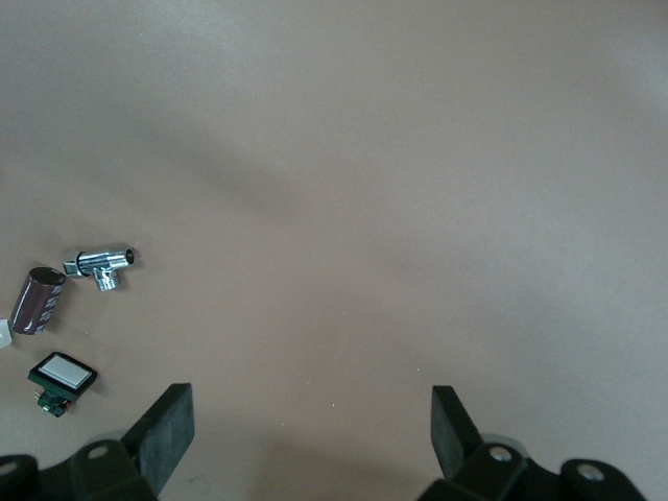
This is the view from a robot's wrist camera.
[request] where's the chrome fitting at (101,263) from the tool tip, lateral vertical and depth
Reply in plain English.
[reply] That's 21 centimetres to the left, 4 centimetres up and 21 centimetres forward.
[request] How far must you still advance to be level with the brown cylinder at (40,301)? Reply in plain English.
[reply] Estimated 21 centimetres.
[request] What direction, left or right, puts the gripper in line with the brown cylinder at (40,301)? Reply in plain English.
[reply] Left, I think.
